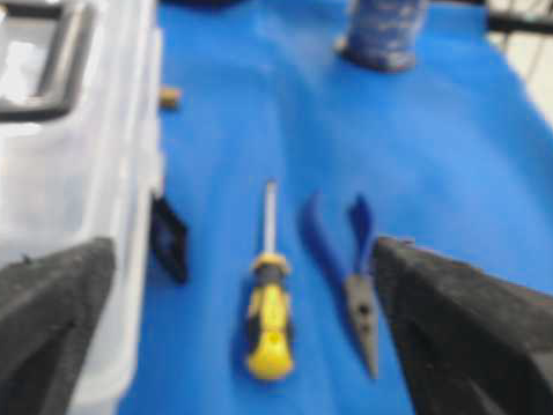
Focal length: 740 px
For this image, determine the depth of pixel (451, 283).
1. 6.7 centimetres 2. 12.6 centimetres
2.
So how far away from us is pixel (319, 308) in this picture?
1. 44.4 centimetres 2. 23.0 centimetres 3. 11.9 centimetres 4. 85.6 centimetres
1.
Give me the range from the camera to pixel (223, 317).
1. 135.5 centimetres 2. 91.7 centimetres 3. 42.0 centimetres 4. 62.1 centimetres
3.
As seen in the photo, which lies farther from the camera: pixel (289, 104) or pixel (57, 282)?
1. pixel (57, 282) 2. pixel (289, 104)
2.
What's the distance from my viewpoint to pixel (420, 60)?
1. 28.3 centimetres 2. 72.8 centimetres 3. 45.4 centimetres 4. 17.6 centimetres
2.
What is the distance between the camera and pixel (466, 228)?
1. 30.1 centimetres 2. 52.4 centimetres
2.
